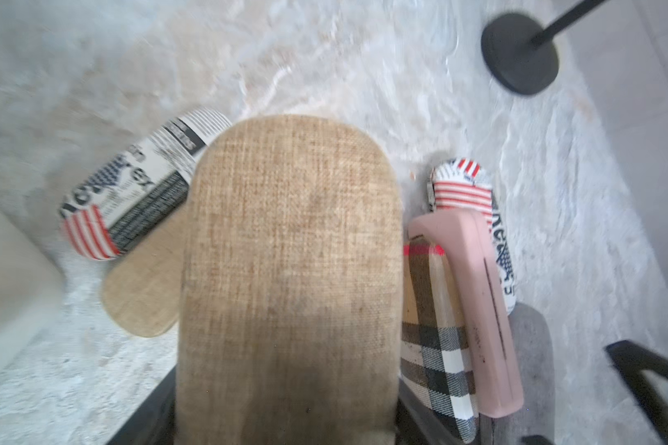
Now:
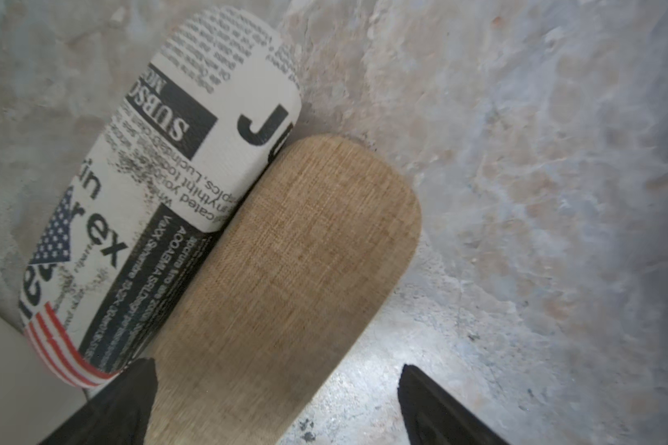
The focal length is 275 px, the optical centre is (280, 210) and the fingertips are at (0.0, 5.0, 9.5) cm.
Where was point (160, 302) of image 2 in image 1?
[160, 212]
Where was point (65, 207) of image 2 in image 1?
[117, 162]
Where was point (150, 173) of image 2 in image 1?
[173, 157]
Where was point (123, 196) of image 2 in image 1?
[156, 163]
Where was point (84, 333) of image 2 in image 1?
[116, 219]
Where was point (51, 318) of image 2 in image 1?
[94, 212]
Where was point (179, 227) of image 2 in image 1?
[181, 181]
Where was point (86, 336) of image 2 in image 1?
[117, 221]
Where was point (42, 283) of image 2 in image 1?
[93, 194]
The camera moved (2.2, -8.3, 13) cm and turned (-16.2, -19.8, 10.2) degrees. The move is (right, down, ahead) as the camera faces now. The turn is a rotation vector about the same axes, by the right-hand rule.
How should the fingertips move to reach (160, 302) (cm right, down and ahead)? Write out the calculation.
Same point in image 1: (160, 212)
Lens distortion: small
Corrected for the turn = (160, 212) rotated by (16.2, 19.8, -10.2) degrees = (255, 147)
Disparity in y = 147 − 302 = -155 px
Pixels from centre = 147 − 210 = -63 px
Depth = (focal length × move down − pixels from centre × move ahead) / disparity = (275 × (-8.3) − (-63) × 13) / (-155) = (-2282.5 − (-819)) / (-155) = -1463.5 / (-155) = 9.4 cm
Right of the camera ≈ -4.1 cm
Down from the camera ≈ 2.9 cm
Offset = (right, down, depth) − fingertips = (-4.1, 2.9, 9.4) − (0.0, 5.0, 9.5) = (-4.1, -2.1, -0.1) cm
Between the fingers? no
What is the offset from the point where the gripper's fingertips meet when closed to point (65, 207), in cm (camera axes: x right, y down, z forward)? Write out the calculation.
Same point in image 1: (117, 162)
Lens distortion: small
Corrected for the turn = (117, 162) rotated by (16.2, 19.8, -10.2) degrees = (208, 109)
Disparity in x = 208 − 65 = 143 px
Pixels from centre = 208 − 280 = -72 px
Depth = (focal length × move right − pixels from centre × move ahead) / disparity = (275 × 2.2 − (-72) × 13) / 143 = (605 − (-936)) / 143 = 1541 / 143 = 10.8 cm
Right of the camera = (x − centre x) × depth / focal length = (65 − 280) × 10.8 / 275 = -8.4 cm
Down from the camera = (y − centre y) × depth / focal length = (207 − 210) × 10.8 / 275 = -0.1 cm
Offset = (right, down, depth) − fingertips = (-8.4, -0.1, 10.8) − (0.0, 5.0, 9.5) = (-8.4, -5.1, 1.3) cm
Between the fingers? no
